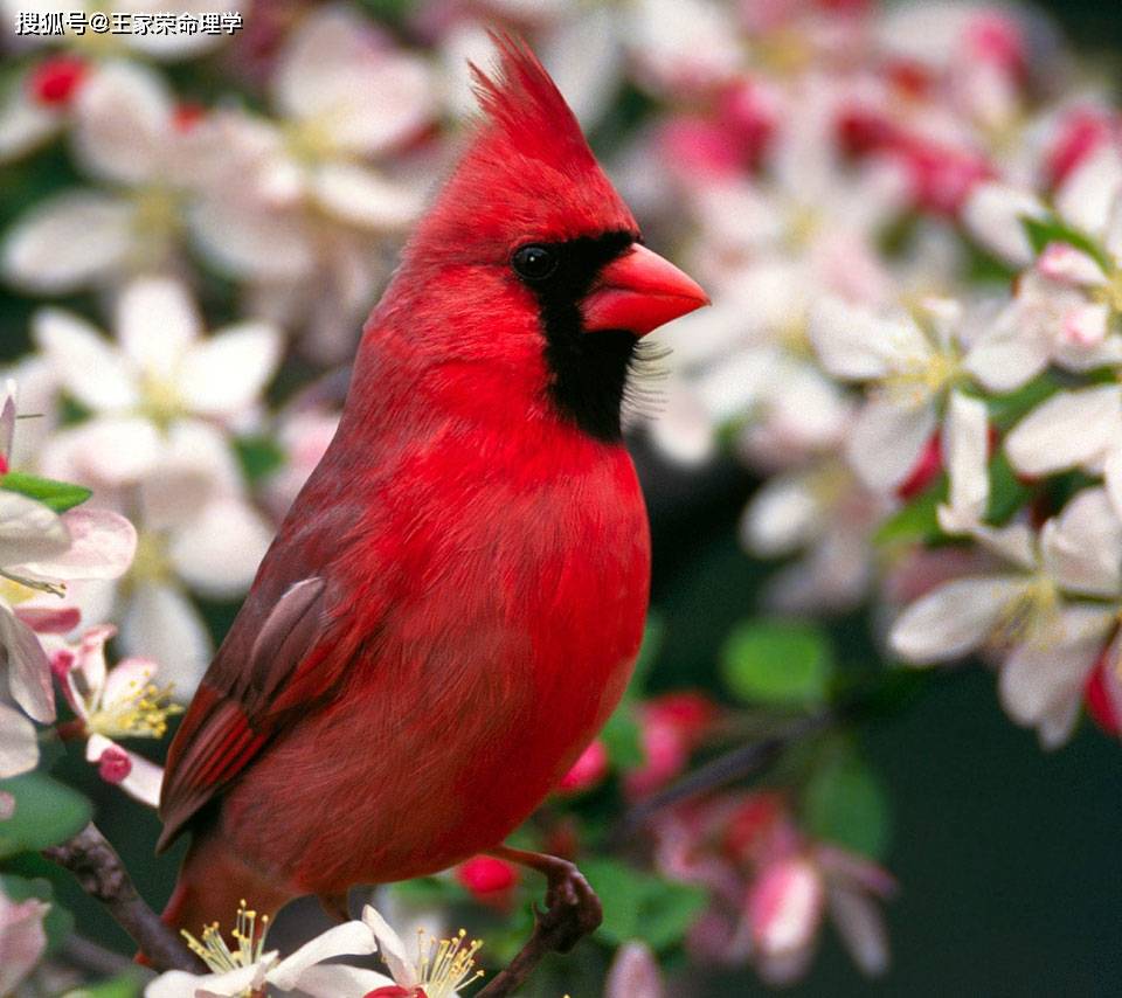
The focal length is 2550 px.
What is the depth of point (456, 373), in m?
0.389
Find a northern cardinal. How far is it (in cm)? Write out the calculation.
Position in the image: (440, 549)
Edges: (278, 907), (587, 150)
Size in the image = √((587 − 278)² + (907 − 150)²) = 818 px
Real size ≈ 12.3 cm
Depth = focal length × real size ÷ size in the image = 2550 × 12.3 ÷ 818 = 38.3 cm
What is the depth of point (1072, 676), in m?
0.440
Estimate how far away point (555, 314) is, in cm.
39.3
